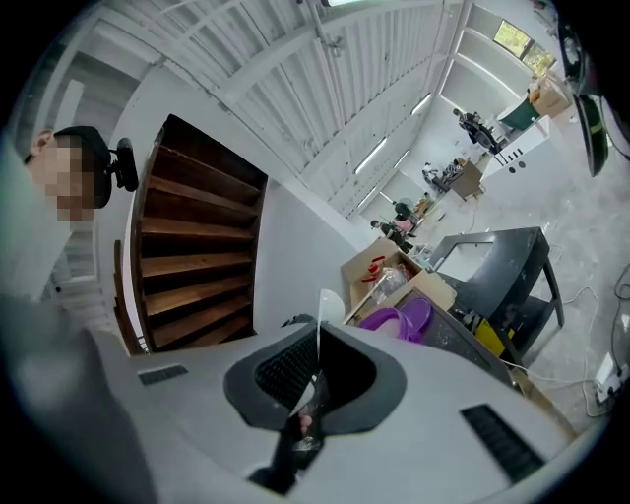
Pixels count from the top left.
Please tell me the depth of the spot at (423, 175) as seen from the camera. 4.00m.
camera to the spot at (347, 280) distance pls 1.42m.
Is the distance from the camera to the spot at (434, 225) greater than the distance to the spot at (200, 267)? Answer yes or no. Yes.
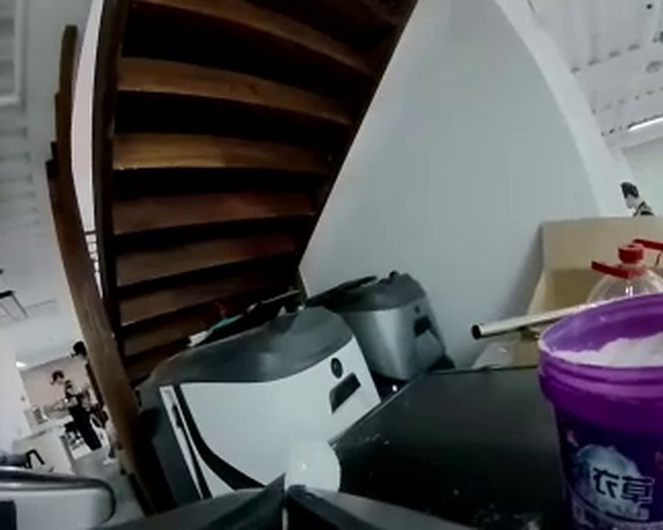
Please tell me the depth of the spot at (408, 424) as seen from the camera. 0.46m.
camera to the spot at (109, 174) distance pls 0.94m.
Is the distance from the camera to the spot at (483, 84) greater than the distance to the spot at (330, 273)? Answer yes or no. No.
